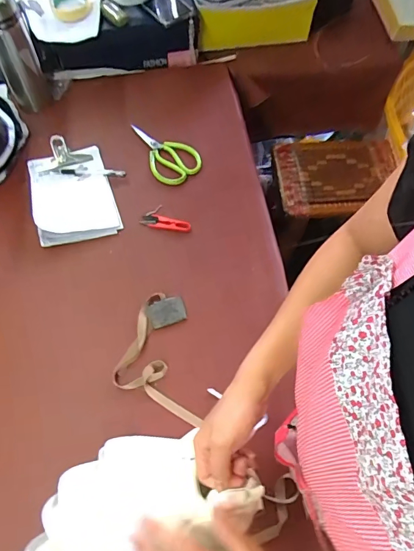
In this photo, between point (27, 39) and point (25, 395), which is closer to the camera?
point (25, 395)

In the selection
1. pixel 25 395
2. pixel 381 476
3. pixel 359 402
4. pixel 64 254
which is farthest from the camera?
pixel 64 254

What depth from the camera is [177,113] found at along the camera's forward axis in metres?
0.918

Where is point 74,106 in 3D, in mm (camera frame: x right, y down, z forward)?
(-309, -382, 972)

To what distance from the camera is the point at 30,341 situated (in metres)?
0.699

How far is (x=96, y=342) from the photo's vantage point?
71.1 centimetres

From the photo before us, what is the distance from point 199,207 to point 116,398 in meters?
0.405

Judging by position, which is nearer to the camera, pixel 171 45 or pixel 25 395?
pixel 25 395

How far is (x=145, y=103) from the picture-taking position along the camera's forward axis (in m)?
0.933

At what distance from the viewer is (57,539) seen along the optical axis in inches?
17.03

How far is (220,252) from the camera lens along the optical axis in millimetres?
776

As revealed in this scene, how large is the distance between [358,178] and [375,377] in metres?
0.922

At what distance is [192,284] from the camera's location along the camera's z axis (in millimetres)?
736

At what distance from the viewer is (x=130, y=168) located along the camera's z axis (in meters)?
0.857

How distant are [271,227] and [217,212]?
0.112m

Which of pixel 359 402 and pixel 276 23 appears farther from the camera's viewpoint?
pixel 276 23

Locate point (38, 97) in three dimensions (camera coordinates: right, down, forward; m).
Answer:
(-0.382, -0.391, 0.947)

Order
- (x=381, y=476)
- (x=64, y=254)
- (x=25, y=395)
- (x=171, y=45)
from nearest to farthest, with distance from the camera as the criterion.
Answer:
(x=381, y=476), (x=25, y=395), (x=64, y=254), (x=171, y=45)

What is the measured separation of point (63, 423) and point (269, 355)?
441 mm

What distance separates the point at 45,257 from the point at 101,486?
1.502 ft

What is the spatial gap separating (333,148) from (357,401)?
987 millimetres

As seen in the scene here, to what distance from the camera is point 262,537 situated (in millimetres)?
554

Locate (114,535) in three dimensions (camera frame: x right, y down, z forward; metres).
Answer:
(-0.113, 0.319, 0.453)
